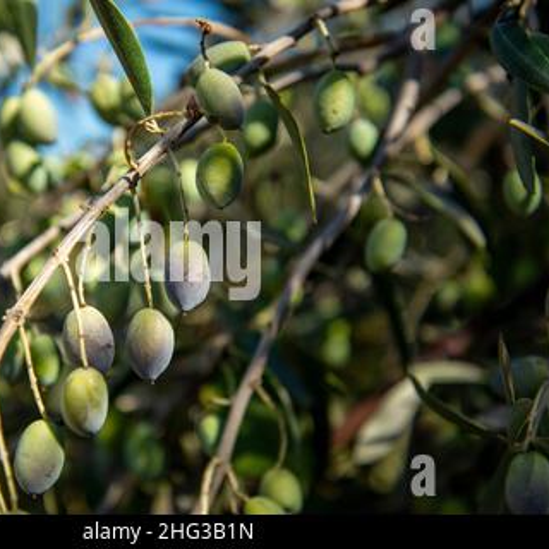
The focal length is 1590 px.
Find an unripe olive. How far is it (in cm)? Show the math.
Pixel: (38, 458)
Opposite edges: (35, 493), (42, 419)
Span in the image = √((42 − 35)² + (493 − 419)²) = 74 px
Physical span ≈ 2.1 cm
Distance = focal length × physical span ÷ span in the image = 1590 × 2.1 ÷ 74 = 45.1 cm
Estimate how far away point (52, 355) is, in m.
0.512
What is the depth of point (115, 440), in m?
0.644
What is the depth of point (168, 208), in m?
0.576
